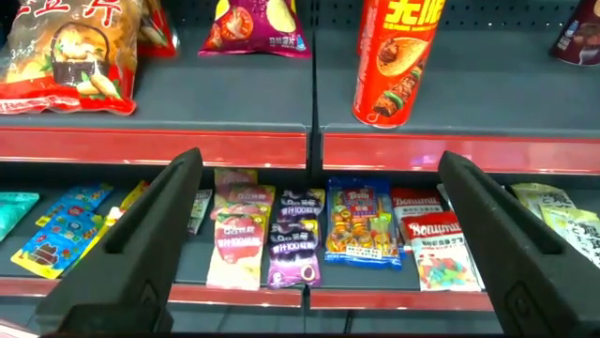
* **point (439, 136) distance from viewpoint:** 31.4 cm.
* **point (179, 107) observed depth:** 34.4 cm.
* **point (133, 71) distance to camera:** 36.9 cm.
